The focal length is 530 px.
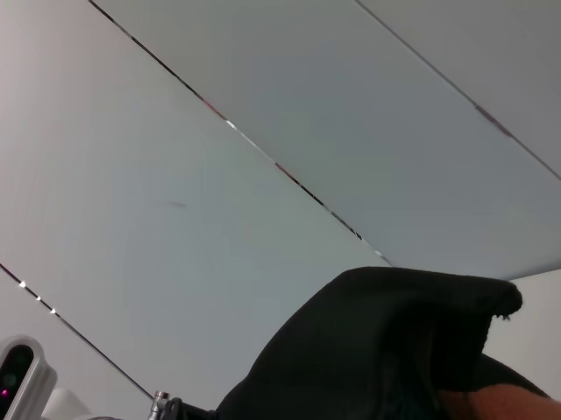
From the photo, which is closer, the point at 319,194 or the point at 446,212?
the point at 446,212

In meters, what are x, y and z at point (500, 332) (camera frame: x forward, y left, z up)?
(0.658, -0.262, -0.149)

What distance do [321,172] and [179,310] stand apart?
290 mm

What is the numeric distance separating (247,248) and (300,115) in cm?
23.3

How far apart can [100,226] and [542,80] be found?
0.60 meters

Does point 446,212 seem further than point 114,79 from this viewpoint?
No

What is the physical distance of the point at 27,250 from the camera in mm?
750

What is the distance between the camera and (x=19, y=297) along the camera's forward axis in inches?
28.85

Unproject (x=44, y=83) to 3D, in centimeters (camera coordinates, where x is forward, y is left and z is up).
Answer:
(81.1, 36.6, 19.4)

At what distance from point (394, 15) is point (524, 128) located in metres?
0.16

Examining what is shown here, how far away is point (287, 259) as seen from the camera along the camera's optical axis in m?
0.83

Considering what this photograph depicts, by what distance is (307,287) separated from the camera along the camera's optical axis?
2.726 ft

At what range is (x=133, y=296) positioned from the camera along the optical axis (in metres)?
0.77

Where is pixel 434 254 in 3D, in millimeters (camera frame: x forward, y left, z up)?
(748, -208, -60)

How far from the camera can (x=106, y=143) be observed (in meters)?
0.81

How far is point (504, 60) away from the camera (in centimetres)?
47.5

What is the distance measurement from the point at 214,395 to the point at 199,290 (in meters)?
0.15

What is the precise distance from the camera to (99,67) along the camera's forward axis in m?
0.84

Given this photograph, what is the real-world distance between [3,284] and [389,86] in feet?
1.88

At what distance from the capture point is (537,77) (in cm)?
46.7

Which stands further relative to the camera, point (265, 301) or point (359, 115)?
point (265, 301)
